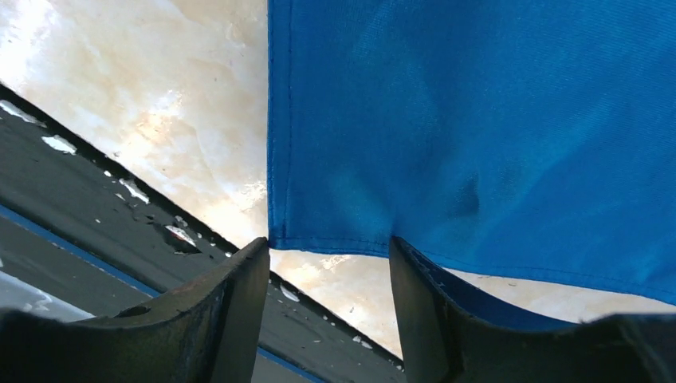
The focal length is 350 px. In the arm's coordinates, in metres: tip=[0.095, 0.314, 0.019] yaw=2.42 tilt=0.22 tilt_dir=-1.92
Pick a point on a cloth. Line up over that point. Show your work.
Cloth: at (473, 116)
Where the gripper would land: (329, 240)
Offset right in the image ≈ 0.047 m
Offset up in the image ≈ 0.059 m
Image right, in the arm's axes = (cos(yaw), sin(yaw)) = (cos(2.42), sin(2.42)) = (-0.751, 0.661)
Image up, in the arm's axes = (-sin(yaw), cos(yaw)) = (-0.661, -0.751)
Move = offset right × image right + offset up × image up = 0.047 × (-0.751, 0.661) + 0.059 × (-0.661, -0.751) = (-0.074, -0.013) m
New position = tip + move = (0.095, 0.314) + (-0.074, -0.013) = (0.021, 0.301) m
Distance to move = √((-0.074)² + (-0.013)²) = 0.075 m
Lined up already (within 0.02 m)? 0.075 ≥ 0.02, so no
